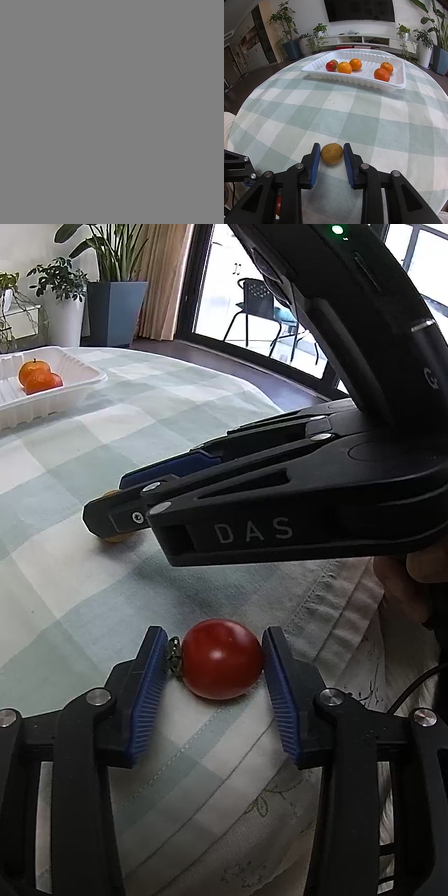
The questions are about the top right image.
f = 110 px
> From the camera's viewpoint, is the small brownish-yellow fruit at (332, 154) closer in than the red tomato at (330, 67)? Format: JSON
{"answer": true}
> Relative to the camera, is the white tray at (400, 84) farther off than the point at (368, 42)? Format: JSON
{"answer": false}
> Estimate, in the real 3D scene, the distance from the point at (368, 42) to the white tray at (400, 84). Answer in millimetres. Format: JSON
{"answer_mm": 2069}
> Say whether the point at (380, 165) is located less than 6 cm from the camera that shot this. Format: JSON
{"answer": false}
